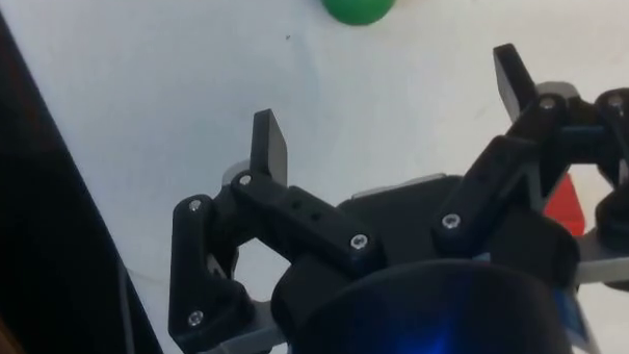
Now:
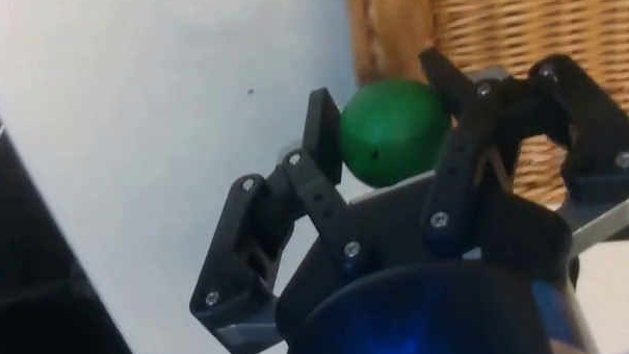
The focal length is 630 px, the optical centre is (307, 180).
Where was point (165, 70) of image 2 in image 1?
out of view
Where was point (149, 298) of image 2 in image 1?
[66, 14]
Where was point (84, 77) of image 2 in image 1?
out of view
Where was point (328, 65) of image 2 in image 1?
out of view
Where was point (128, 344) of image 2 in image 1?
[39, 84]
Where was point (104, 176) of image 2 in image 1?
out of view
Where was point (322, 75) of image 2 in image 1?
out of view
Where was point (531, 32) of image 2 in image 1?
out of view
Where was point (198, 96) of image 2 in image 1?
out of view
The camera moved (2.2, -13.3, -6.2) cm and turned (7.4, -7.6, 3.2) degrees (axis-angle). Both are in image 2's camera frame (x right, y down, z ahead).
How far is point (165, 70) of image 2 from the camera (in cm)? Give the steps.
Same point in image 1: out of view, so can't triangulate
Depth: about 35.9 cm
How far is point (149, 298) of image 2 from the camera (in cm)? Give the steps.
Same point in image 1: (66, 14)
Lens distortion: small
Without the rotation = (66, 14) rotated by (-7.4, 7.6, -3.2) degrees = (156, 114)
Shift in y = 114 - 298 = -184 px
Pixels from centre = 114 - 180 = -66 px
Depth = (focal length * move down - pixels from centre * move ahead) / shift = (630 * (-13.3) - (-66) * (-6.2)) / (-184) = (-8379 - 409.2) / (-184) = -8788.2 / (-184) = 47.8 cm
